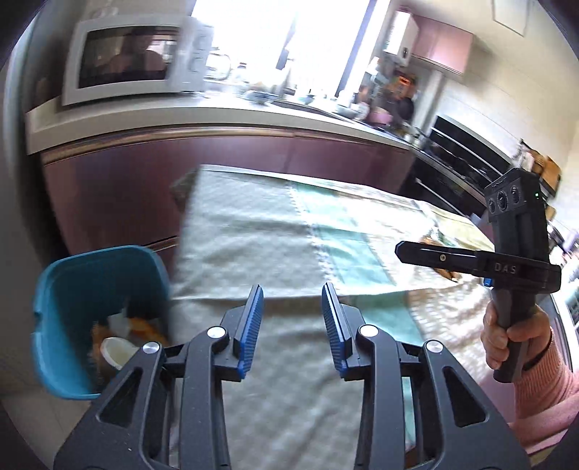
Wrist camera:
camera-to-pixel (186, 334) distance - 13.8 cm
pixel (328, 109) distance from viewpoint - 135.8 cm
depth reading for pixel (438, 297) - 26.2 cm
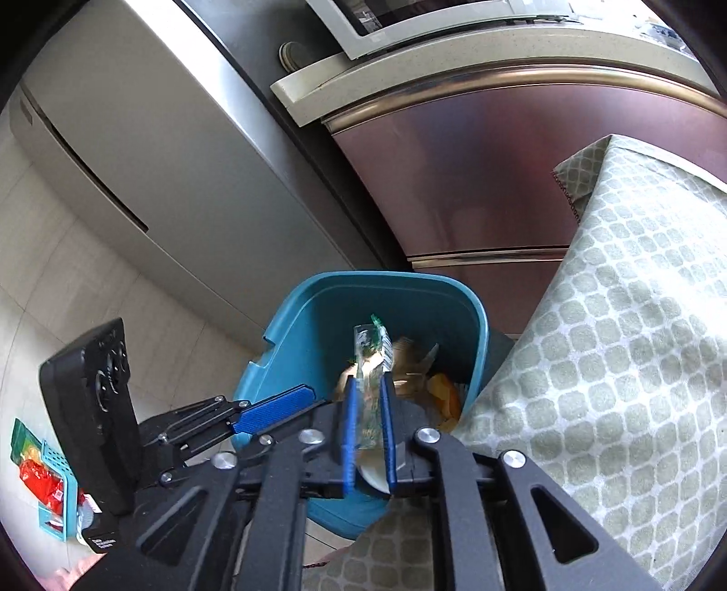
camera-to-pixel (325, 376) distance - 30.5 cm
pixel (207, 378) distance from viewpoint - 113.2 cm
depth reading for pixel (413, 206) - 43.5 cm
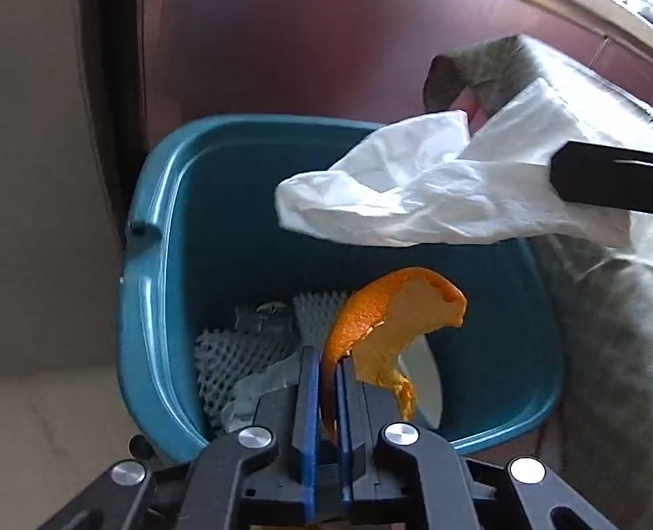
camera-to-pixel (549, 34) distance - 47.7 cm
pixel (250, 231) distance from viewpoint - 26.7 cm
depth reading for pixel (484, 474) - 7.3 cm
